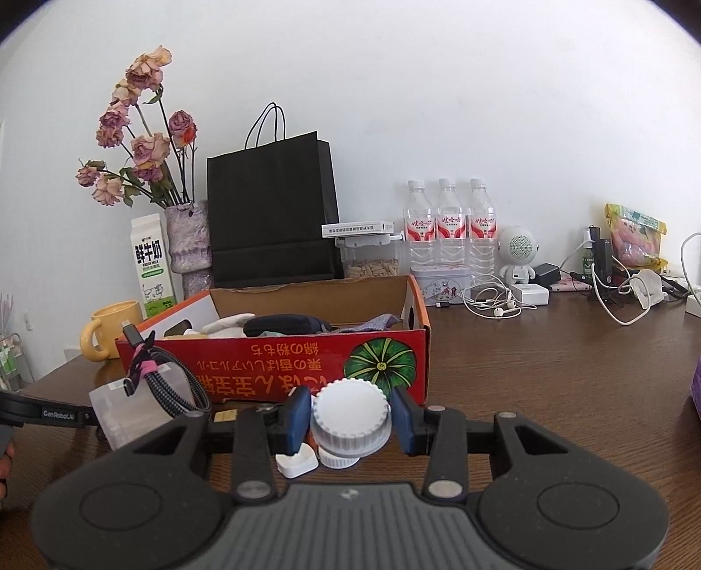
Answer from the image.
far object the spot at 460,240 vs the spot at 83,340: the spot at 460,240
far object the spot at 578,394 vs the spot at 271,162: the spot at 271,162
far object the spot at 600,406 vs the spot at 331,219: the spot at 331,219
